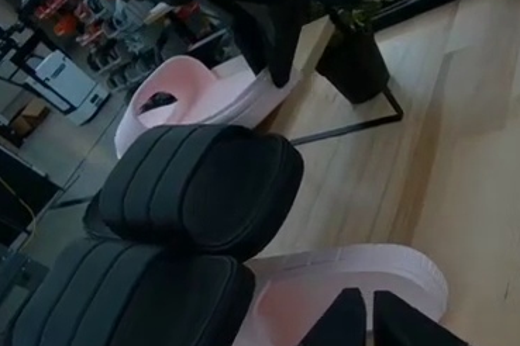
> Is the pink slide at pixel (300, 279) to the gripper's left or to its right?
Left.
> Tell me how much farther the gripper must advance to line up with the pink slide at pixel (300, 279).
220 mm.
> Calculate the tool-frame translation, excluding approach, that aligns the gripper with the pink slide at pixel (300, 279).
Left by 31 mm; down by 94 mm.
